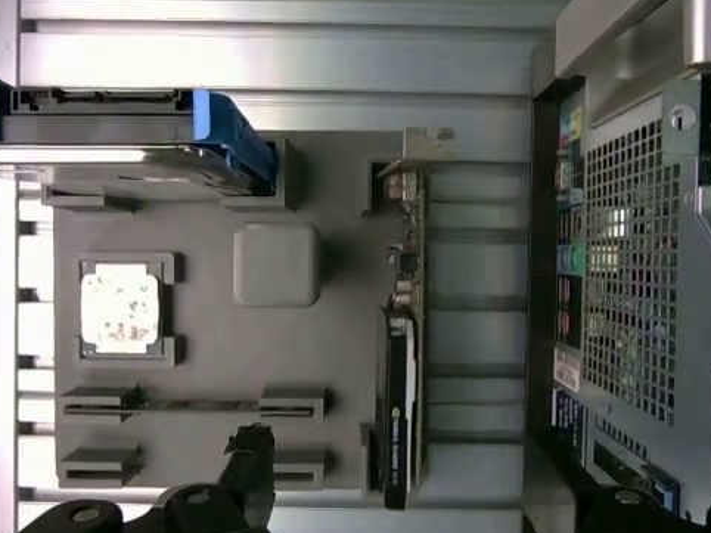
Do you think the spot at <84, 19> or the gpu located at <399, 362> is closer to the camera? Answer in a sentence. The gpu located at <399, 362> is in front.
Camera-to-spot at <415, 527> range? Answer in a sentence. It's roughly 346 mm from the lens.
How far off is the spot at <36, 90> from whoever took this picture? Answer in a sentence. The camera is 189 mm from the spot at <36, 90>.
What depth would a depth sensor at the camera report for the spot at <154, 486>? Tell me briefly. Looks like 341 mm.
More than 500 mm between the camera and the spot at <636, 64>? No.
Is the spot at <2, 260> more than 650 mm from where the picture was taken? No.
